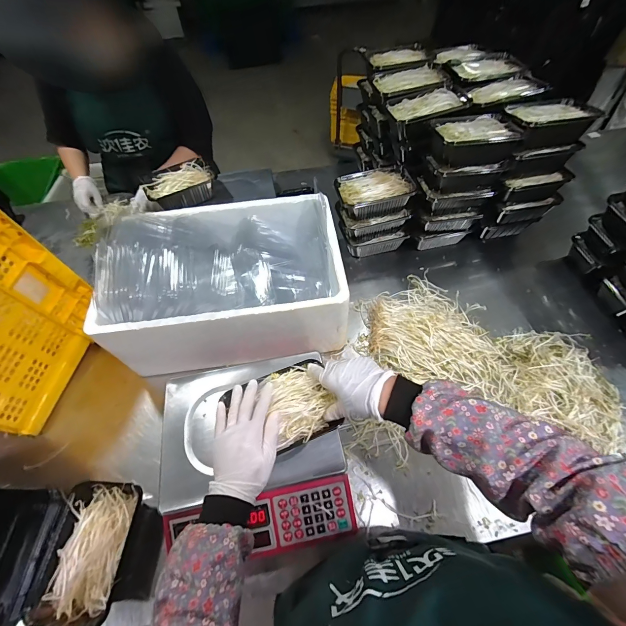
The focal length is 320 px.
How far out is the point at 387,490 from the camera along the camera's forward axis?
0.574 meters

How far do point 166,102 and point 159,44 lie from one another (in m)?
0.134

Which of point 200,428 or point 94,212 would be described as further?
point 94,212

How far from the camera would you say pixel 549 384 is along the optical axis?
63.8 centimetres

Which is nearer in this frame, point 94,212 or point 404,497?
point 404,497

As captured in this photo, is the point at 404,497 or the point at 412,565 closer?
the point at 412,565

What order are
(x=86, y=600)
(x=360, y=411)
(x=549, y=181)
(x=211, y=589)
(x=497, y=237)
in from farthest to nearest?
(x=497, y=237)
(x=549, y=181)
(x=86, y=600)
(x=360, y=411)
(x=211, y=589)

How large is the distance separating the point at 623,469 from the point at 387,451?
0.379m

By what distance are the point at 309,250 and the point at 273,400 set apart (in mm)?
372

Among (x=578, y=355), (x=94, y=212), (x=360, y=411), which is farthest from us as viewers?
(x=94, y=212)

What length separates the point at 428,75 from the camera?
78.1 cm

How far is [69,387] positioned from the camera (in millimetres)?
698

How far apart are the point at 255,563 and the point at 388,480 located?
0.864ft

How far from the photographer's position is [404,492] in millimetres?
572

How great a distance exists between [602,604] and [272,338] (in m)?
0.541

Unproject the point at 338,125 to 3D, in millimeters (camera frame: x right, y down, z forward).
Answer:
(183, -1326, 2234)

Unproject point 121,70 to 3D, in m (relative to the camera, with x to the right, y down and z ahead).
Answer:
(-0.520, -0.656, 0.856)

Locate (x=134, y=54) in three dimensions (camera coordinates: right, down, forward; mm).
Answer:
(-475, -688, 842)

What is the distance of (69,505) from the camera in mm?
512

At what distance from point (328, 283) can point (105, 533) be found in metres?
0.596

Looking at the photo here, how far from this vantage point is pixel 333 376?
0.444 m

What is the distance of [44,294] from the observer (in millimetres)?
631

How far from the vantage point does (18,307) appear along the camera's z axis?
58.2 cm
